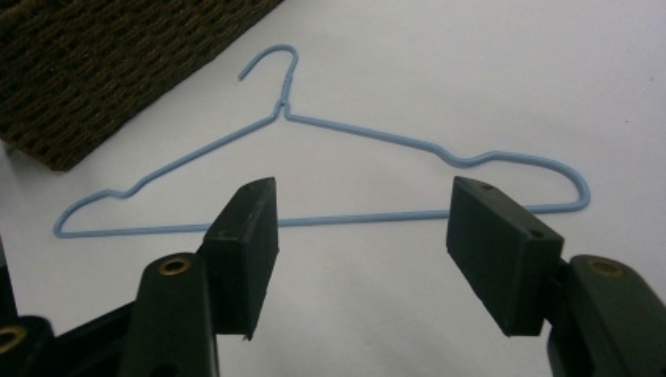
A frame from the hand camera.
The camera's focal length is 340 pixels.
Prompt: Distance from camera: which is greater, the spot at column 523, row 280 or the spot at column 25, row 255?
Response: The spot at column 25, row 255

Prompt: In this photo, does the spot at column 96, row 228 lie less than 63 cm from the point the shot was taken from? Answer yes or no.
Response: Yes

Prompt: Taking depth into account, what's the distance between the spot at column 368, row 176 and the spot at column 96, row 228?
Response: 23.0 cm

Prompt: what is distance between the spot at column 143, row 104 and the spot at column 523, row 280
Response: 37.3 cm

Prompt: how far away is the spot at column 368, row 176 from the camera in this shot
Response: 23.6 cm

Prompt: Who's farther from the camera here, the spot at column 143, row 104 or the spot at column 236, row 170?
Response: The spot at column 143, row 104

